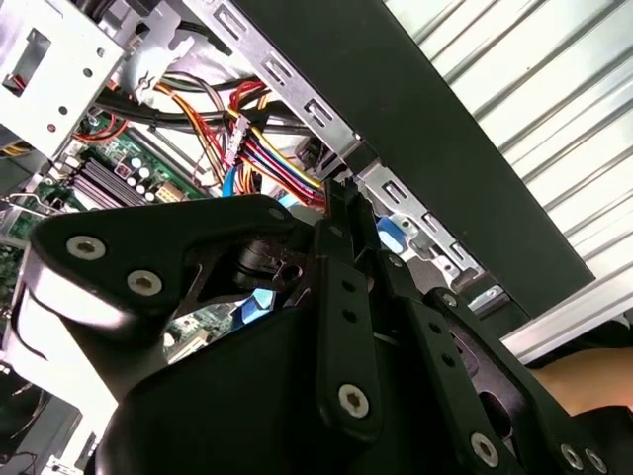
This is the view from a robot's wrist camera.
Query: the depth at pixel (24, 447) (cm)?
Result: Approximately 32.9 cm
Query: Measure pixel (391, 331) to pixel (31, 167), straight line. Give it in cm.
Result: Approximately 36.5 cm
Query: How far is pixel (89, 41) to pixel (39, 376) (cm)?
Result: Approximately 12.6 cm
Query: Pick the farther one: pixel (391, 331) or pixel (89, 41).
Result: Pixel (89, 41)
Query: Checking: how far is pixel (24, 447) from pixel (159, 165) (cm)?
Result: Approximately 26.5 cm
Query: Given pixel (483, 104) and pixel (39, 376), return the one farther from the camera.
Result: Pixel (483, 104)
Query: What's the z-distance of pixel (159, 165) from the camera (cm)?
Result: Approximately 32.7 cm
Query: Camera-to-pixel (31, 167) range (cm)?
Result: Approximately 33.6 cm
